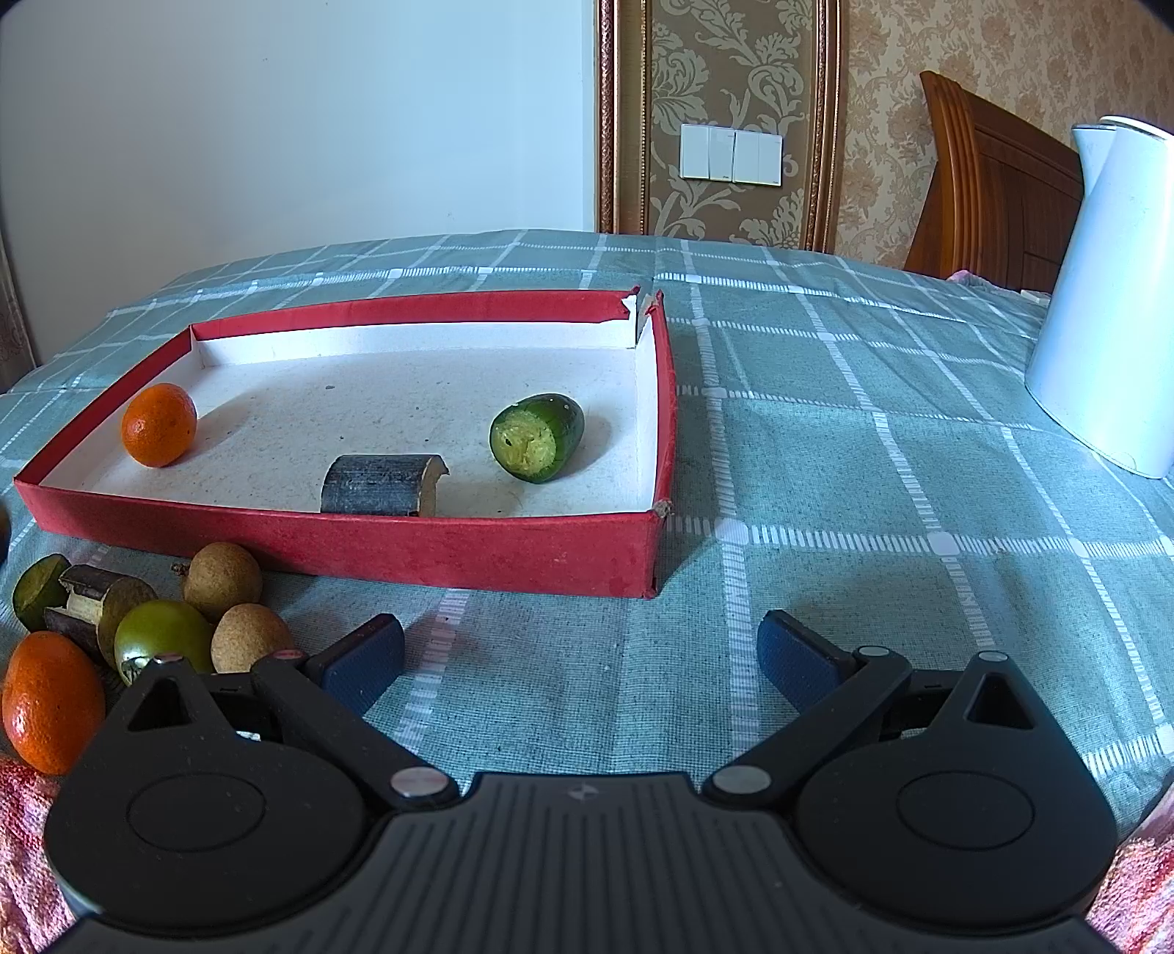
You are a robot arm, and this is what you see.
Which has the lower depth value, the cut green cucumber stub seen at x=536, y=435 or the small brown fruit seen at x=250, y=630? the small brown fruit
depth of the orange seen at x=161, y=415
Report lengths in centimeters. 20.8 cm
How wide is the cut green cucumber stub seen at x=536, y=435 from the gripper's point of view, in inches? 1.2 in
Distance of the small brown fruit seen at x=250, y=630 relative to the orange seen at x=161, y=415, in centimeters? 15.8 cm
